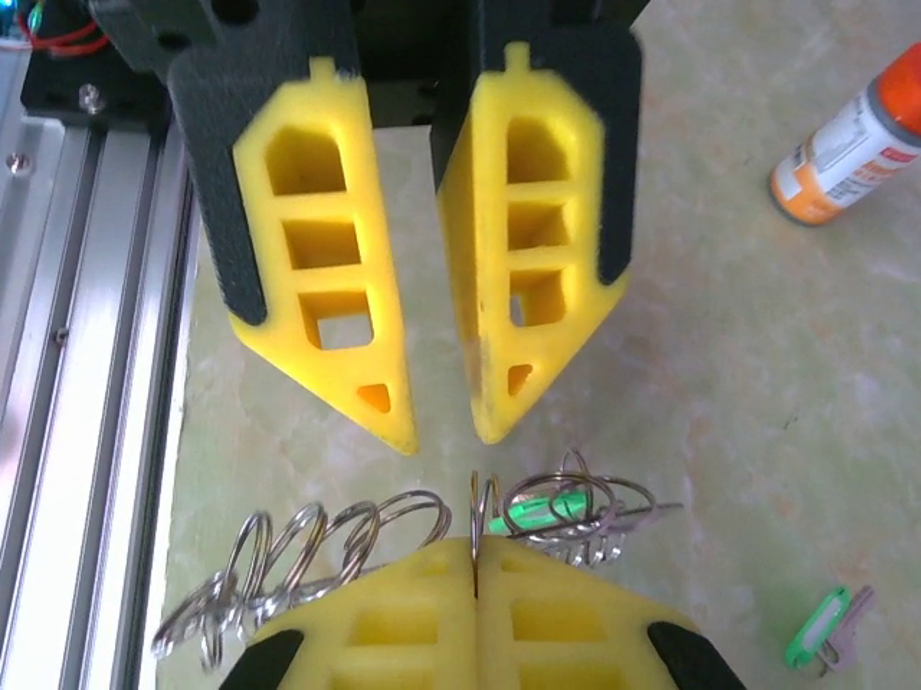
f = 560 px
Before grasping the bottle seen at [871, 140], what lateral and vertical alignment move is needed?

Right 23.1 cm, up 4.6 cm

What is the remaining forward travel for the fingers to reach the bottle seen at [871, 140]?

26.8 cm

